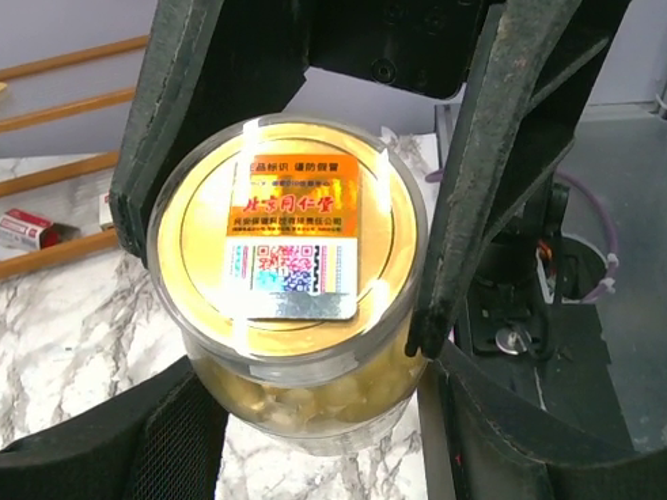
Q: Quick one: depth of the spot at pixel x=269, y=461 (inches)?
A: 3.4 in.
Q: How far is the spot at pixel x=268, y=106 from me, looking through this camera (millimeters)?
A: 118 mm.
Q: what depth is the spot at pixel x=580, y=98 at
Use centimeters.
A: 11.9 cm.
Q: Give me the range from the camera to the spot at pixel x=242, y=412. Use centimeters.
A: 9.1 cm.
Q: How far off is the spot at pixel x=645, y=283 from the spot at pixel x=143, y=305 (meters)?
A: 0.495 m.
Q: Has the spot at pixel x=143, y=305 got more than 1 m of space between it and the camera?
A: Nope.
